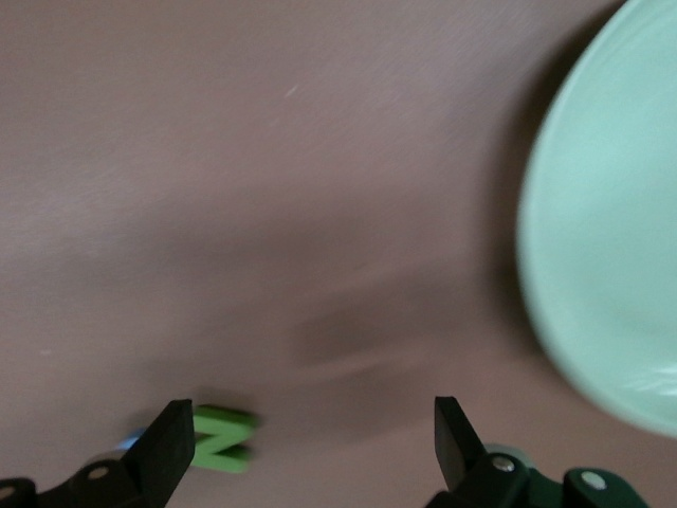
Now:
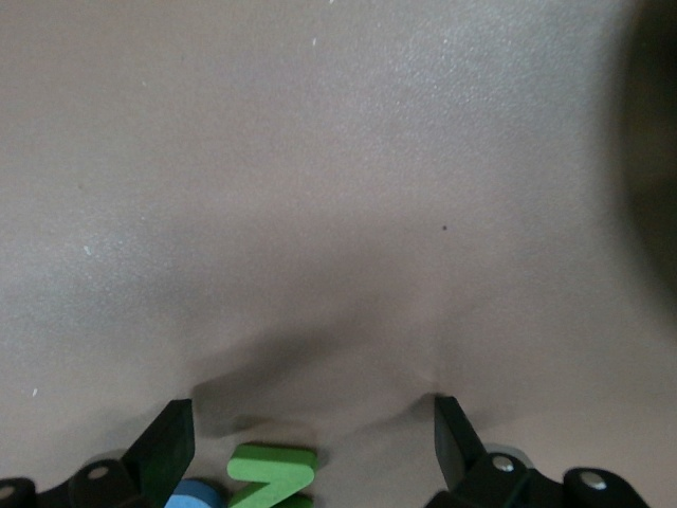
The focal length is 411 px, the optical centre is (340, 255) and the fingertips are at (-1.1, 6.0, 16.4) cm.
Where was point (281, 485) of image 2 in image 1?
[226, 437]
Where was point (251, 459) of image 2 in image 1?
[206, 417]
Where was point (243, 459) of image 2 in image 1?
[200, 417]
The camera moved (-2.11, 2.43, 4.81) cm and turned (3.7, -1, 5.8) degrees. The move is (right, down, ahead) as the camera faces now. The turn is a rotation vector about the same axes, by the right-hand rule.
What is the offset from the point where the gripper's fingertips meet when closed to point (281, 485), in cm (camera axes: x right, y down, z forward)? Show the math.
In image 1: (226, 437)
Lens distortion: small
With the camera's turn undone = (226, 437) rotated by (-3.7, 1, -5.8) degrees = (251, 479)
Disparity in x = 251 - 281 = -30 px
Pixels from centre = 251 - 340 = -89 px
Depth = (focal length * move right - pixels from centre * move ahead) / disparity = (411 * (-2.11) - (-89) * 4.81) / (-30) = (-867.21 - (-428.09)) / (-30) = -439.12 / (-30) = 14.6 cm
Right of the camera = (x - centre x) * depth / focal length = (281 - 340) * 14.6 / 411 = -2.1 cm
Down from the camera = (y - centre y) * depth / focal length = (485 - 255) * 14.6 / 411 = 8.2 cm
From the fingertips = (right, down, depth) - fingertips = (-2.1, 8.2, 14.6) - (-1.1, 6.0, 16.4) = (-1.0, 2.2, -1.8) cm
Between the fingers? no
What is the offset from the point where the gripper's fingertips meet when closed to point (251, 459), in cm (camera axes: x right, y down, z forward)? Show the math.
In image 1: (206, 417)
Lens distortion: small
With the camera's turn undone = (206, 417) rotated by (-3.7, 1, -5.8) degrees = (229, 460)
Disparity in x = 229 - 251 = -22 px
Pixels from centre = 229 - 340 = -111 px
Depth = (focal length * move right - pixels from centre * move ahead) / disparity = (411 * (-2.11) - (-111) * 4.81) / (-22) = (-867.21 - (-533.91)) / (-22) = -333.3 / (-22) = 15.2 cm
Right of the camera = (x - centre x) * depth / focal length = (251 - 340) * 15.2 / 411 = -3.3 cm
Down from the camera = (y - centre y) * depth / focal length = (459 - 255) * 15.2 / 411 = 7.5 cm
From the fingertips = (right, down, depth) - fingertips = (-3.3, 7.5, 15.2) - (-1.1, 6.0, 16.4) = (-2.2, 1.5, -1.2) cm
Between the fingers? maybe
